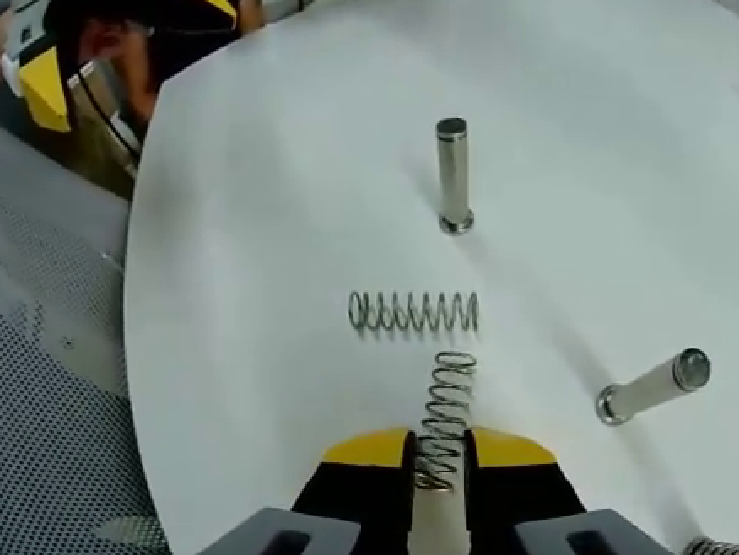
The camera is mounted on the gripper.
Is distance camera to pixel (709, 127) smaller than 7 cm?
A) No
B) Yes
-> A) No
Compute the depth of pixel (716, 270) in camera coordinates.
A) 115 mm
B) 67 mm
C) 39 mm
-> A) 115 mm
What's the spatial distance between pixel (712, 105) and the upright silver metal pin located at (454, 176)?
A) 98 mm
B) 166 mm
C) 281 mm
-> C) 281 mm
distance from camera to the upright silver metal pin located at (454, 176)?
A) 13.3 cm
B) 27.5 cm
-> A) 13.3 cm
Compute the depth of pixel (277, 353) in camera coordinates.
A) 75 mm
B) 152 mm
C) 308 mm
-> B) 152 mm
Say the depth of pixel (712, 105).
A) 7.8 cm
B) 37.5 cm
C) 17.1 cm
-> C) 17.1 cm
